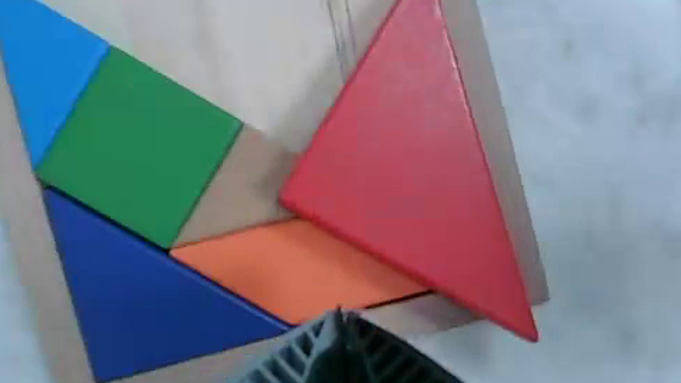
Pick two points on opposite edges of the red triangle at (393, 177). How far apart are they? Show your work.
Physical span: about 4.8 cm
Endpoints: (291, 208), (483, 151)
Span in the image = sqrt((483 - 291)^2 + (208 - 151)^2) = 200 px
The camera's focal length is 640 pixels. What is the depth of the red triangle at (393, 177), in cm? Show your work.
Depth = focal length * physical span / span in the image = 640 * 4.8 / 200 = 15.4 cm
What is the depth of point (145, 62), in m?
0.150
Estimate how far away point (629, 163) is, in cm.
15.8
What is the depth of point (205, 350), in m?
0.156
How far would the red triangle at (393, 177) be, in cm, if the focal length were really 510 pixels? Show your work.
Depth = focal length * physical span / span in the image = 510 * 4.8 / 200 = 12.2 cm
